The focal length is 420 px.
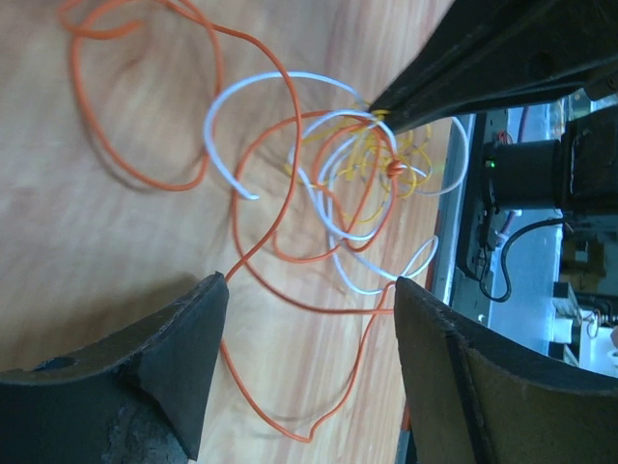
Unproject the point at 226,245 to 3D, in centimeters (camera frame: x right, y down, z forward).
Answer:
(-3.2, 0.5, 16.2)

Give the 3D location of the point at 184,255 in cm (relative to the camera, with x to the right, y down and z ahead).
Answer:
(-4.4, 0.8, 14.8)

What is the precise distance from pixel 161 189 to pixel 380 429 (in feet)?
0.685

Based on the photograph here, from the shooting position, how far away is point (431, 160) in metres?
0.318

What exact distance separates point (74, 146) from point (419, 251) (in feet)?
0.776

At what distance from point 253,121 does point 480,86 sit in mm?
87

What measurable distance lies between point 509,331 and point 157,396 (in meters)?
0.510

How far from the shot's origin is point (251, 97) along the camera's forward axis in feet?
0.562

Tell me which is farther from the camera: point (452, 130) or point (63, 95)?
point (452, 130)

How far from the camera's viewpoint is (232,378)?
0.543 ft

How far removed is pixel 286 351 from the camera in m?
0.191

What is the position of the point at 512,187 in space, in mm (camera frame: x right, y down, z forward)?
(181, -40, 369)

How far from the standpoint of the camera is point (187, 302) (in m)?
0.114

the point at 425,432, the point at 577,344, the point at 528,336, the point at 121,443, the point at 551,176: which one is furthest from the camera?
the point at 577,344

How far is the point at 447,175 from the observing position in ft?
1.135

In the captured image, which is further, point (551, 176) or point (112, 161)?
point (551, 176)

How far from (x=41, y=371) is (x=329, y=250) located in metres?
0.159

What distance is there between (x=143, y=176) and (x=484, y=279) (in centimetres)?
34.3

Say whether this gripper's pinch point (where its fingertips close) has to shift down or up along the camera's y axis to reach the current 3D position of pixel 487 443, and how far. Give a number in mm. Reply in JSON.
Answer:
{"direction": "down", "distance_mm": 17}

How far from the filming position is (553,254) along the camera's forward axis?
75.5 centimetres

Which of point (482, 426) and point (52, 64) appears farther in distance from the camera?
point (52, 64)

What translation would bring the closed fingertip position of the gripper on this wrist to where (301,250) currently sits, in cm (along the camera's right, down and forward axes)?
(-0.3, -1.0, 4.9)

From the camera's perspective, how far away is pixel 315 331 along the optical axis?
20.7cm

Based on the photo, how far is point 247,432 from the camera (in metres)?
0.172

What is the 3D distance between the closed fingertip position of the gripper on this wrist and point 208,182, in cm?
5.3

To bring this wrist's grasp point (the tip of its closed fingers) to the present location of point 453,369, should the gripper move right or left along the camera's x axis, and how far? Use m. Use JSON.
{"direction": "right", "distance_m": 0.030}

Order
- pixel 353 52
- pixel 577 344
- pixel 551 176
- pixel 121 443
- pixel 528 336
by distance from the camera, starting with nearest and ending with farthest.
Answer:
1. pixel 121 443
2. pixel 353 52
3. pixel 551 176
4. pixel 528 336
5. pixel 577 344
